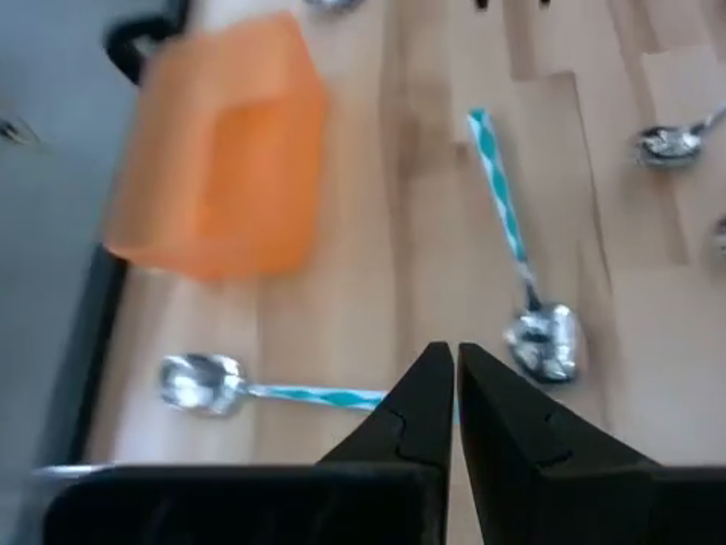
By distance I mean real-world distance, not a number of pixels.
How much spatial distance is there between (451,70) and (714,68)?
0.583 ft

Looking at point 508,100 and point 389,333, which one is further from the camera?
point 508,100

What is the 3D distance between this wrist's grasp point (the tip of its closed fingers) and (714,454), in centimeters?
20.0

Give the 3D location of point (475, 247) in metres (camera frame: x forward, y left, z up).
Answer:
(0.309, -0.073, 0.016)

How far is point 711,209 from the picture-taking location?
262 millimetres

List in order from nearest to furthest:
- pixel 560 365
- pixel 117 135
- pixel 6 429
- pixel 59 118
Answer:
pixel 560 365
pixel 6 429
pixel 117 135
pixel 59 118

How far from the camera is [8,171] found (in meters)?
2.158

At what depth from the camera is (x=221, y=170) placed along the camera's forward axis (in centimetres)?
42.1

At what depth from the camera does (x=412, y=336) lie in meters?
0.303

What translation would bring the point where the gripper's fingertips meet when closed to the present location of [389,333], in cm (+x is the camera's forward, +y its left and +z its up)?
(20.2, 0.3, -1.9)

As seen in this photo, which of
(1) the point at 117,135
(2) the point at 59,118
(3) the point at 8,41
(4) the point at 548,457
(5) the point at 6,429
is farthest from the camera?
(3) the point at 8,41

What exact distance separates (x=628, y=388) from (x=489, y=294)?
0.093 meters

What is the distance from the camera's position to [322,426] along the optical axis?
0.996 feet

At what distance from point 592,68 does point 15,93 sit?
276.8 cm

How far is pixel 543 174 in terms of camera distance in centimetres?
31.1

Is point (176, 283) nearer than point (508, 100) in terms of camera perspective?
No

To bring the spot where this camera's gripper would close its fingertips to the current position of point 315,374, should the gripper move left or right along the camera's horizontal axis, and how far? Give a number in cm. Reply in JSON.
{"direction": "left", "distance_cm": 5.0}

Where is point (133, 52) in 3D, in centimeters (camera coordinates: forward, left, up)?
(51.0, 22.6, 21.9)

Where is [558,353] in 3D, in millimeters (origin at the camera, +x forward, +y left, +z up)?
(245, -102, -42)

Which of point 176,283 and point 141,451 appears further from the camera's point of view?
point 176,283

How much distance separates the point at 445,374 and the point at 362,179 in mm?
293

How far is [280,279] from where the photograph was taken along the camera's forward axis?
35.8cm

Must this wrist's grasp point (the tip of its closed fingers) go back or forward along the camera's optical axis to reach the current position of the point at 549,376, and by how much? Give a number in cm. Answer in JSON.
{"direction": "forward", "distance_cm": 13.7}

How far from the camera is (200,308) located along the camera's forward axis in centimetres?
37.5

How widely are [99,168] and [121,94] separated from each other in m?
0.357

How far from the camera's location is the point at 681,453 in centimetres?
22.6

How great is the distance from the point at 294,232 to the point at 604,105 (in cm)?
22.3
